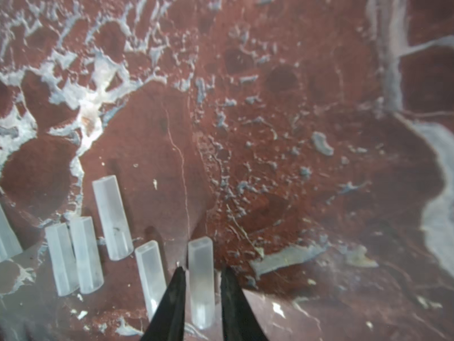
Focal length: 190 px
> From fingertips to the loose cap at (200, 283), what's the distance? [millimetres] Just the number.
3
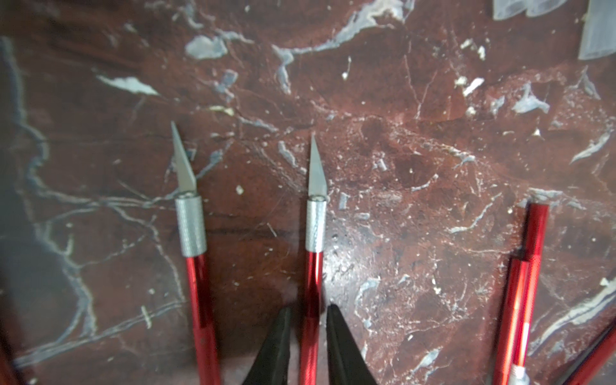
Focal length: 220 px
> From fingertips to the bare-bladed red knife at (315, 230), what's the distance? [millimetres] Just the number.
37
